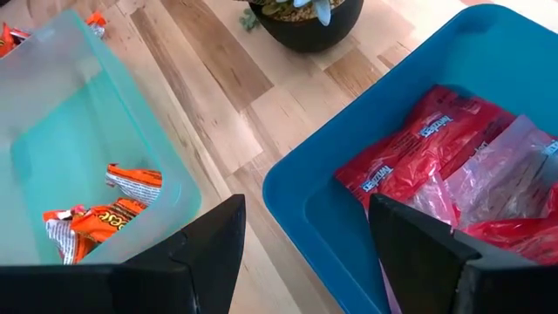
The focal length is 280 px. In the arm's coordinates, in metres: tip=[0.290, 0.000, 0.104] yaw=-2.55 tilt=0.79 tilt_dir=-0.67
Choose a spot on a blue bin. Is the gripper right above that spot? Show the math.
Blue bin: pixel (486, 56)
Where the gripper would land: (342, 236)
Offset right in the picture ≈ 0.107 m
Offset up in the picture ≈ 0.110 m
Picture right, in the arm's axes = (cos(yaw), sin(yaw)) = (cos(-2.55), sin(-2.55)) = (-0.830, -0.558)
Picture up, in the arm's axes = (-sin(yaw), cos(yaw)) = (0.558, -0.830)
Move = offset right · picture right + offset up · picture up = 0.107 · (-0.830, -0.558) + 0.110 · (0.558, -0.830) = (-0.027, -0.151) m
Target = tip + move = (0.290, 0.000) + (-0.027, -0.151) = (0.263, -0.151) m
Length of the move = √((-0.027)² + (-0.151)²) = 0.153 m
Lined up (within 0.02 m)? 0.153 ≥ 0.02, so no
